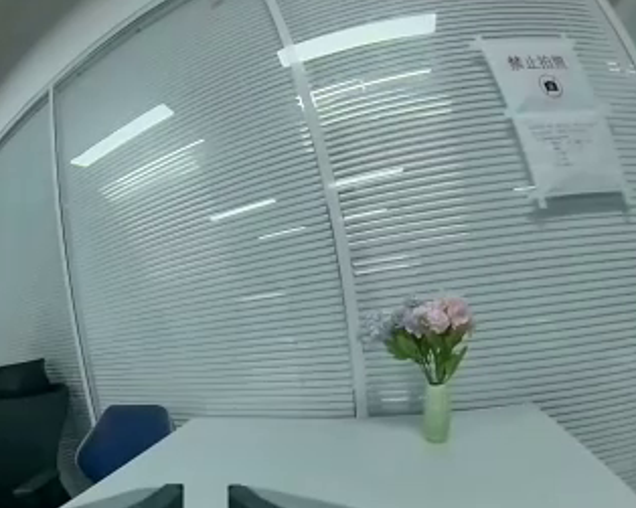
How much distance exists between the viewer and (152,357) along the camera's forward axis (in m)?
0.914

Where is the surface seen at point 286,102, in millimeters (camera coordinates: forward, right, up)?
(941, -73, 462)

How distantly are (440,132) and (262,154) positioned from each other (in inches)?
19.45

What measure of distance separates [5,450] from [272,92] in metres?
1.732

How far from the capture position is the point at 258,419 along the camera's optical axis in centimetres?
81.2

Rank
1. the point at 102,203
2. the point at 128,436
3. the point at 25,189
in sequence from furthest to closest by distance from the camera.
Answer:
the point at 25,189 > the point at 102,203 > the point at 128,436

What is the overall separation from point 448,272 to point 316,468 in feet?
1.878

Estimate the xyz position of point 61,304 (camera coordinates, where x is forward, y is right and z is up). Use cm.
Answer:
(100.3, -108.9, -16.6)

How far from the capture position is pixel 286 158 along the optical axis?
36.19 inches

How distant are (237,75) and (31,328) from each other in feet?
4.828

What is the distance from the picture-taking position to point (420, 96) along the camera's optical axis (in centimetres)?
88.1

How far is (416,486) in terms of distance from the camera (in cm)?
44.0

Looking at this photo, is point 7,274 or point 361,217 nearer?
point 361,217

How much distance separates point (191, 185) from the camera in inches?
37.79

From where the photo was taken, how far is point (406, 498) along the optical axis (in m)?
0.408

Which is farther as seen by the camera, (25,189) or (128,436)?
(25,189)

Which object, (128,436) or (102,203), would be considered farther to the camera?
(102,203)

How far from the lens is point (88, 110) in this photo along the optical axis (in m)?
1.093

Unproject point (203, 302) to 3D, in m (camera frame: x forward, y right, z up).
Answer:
(0.908, -0.353, -0.145)

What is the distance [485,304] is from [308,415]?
56.0cm

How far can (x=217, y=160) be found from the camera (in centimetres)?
95.4

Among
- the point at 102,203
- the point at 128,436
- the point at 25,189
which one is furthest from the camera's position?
the point at 25,189

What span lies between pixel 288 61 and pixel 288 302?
29.46 inches
